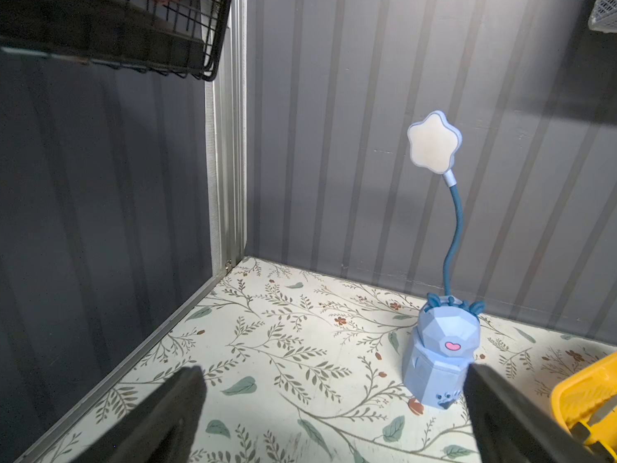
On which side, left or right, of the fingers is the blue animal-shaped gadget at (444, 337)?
right
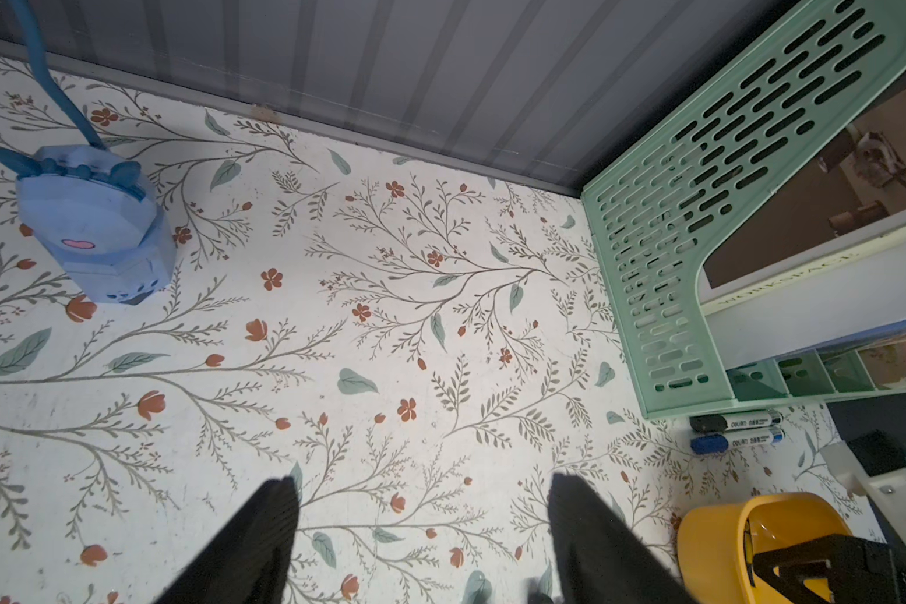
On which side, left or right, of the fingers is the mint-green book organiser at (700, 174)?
right
